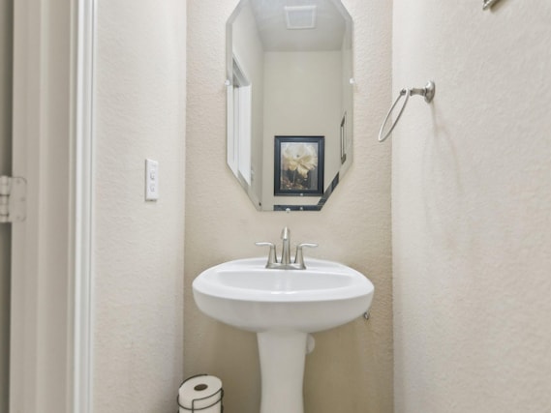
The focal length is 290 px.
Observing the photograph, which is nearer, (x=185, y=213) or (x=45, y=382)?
(x=45, y=382)

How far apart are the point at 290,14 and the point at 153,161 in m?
0.81

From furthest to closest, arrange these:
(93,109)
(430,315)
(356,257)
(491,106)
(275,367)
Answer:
(356,257)
(275,367)
(430,315)
(93,109)
(491,106)

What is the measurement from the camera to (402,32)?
1.00m

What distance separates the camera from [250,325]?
772mm

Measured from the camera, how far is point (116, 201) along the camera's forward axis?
2.39 ft

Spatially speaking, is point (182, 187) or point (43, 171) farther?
point (182, 187)

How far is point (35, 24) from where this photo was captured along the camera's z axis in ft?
1.86

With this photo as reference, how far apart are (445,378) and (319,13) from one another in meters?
1.29

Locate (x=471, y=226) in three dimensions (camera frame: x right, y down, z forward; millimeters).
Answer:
(396, 41, 568)

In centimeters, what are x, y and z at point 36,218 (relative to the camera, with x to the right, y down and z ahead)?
(-45, 2, 57)

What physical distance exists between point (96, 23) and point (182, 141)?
0.53 m

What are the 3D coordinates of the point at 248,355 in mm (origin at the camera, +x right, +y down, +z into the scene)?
(-105, 586, 1138)

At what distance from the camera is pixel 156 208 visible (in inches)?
36.8

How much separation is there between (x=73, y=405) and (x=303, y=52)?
1268 mm

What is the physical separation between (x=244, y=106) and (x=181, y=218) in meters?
0.51

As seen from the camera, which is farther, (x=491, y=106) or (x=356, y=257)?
(x=356, y=257)

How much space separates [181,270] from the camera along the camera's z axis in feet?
3.73

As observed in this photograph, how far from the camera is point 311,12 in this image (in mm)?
1148

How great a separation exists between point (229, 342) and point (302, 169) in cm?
74

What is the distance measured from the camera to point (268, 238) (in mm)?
1145

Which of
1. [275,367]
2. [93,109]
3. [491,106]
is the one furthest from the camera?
[275,367]

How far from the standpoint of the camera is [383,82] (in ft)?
3.62
